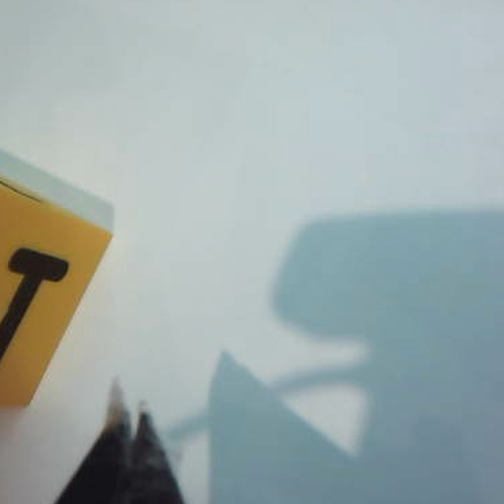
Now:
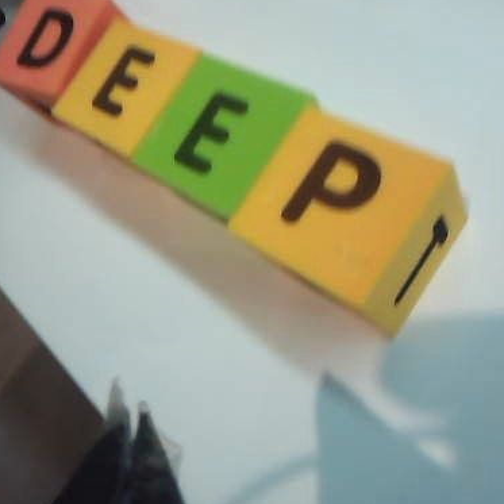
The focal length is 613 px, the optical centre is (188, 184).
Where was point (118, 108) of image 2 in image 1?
out of view
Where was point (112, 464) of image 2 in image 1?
on the gripper
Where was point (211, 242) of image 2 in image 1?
out of view
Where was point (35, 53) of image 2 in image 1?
out of view
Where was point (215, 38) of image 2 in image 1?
out of view
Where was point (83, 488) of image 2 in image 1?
on the gripper
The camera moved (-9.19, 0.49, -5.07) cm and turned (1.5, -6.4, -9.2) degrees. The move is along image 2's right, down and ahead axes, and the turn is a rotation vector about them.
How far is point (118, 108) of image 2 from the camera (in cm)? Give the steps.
Match in image 1: out of view, so can't triangulate
Depth by eye ≈ 23.9 cm
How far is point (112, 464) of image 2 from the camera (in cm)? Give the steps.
Match in image 1: it moves with the camera, so can't triangulate
Depth by eye ≈ 8.2 cm
